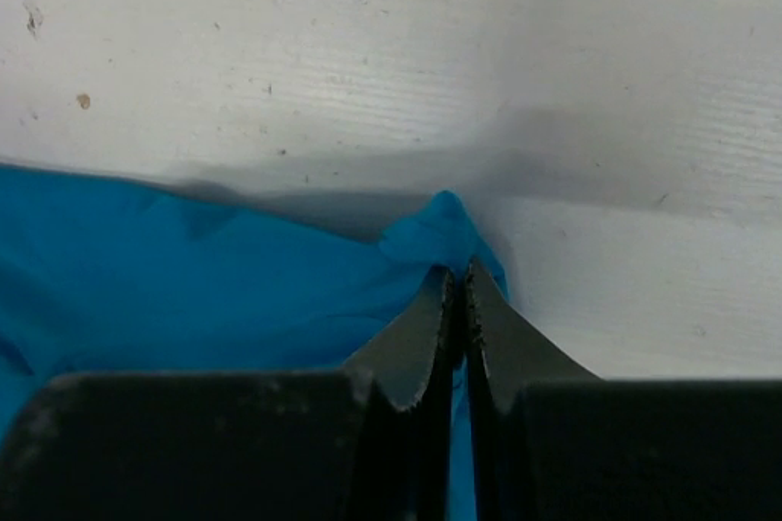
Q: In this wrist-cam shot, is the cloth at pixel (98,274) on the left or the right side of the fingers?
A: left
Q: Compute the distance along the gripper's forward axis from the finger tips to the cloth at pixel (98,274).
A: 1.3 inches
